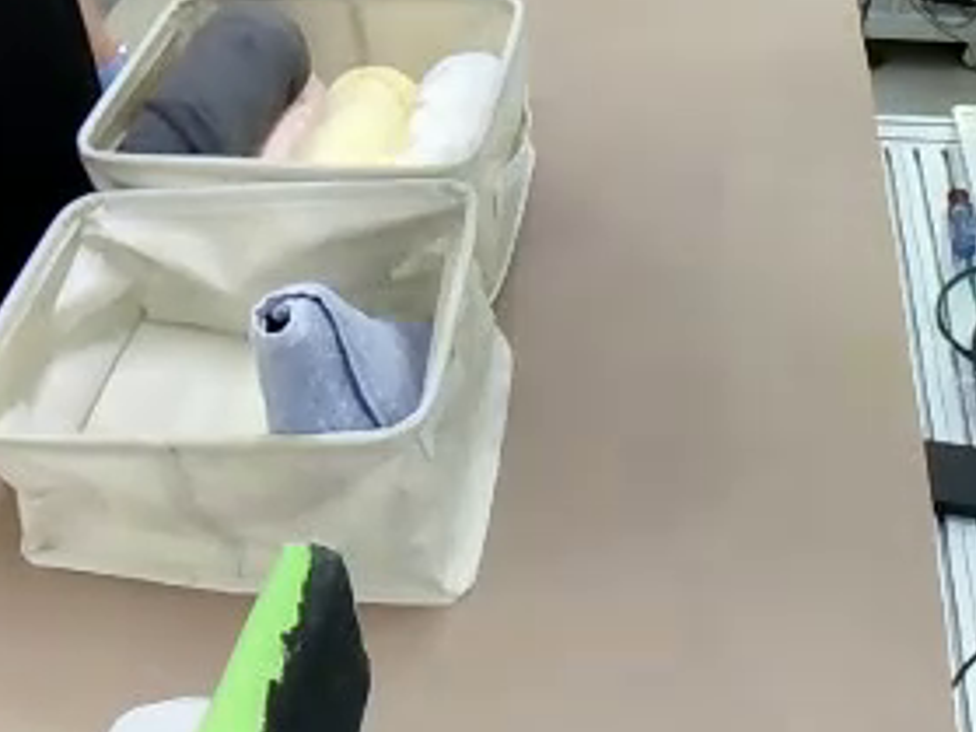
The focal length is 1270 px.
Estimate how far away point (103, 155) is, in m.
0.771
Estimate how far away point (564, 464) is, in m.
0.756
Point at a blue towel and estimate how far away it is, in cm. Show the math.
Pixel: (344, 369)
Opposite edges: (341, 299), (341, 432)
Span in the image = 432 - 299 = 133 px
Actual span ≈ 6.6 cm
Distance = focal length * actual span / span in the image = 1270 * 6.6 / 133 = 63.0 cm
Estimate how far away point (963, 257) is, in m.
1.135
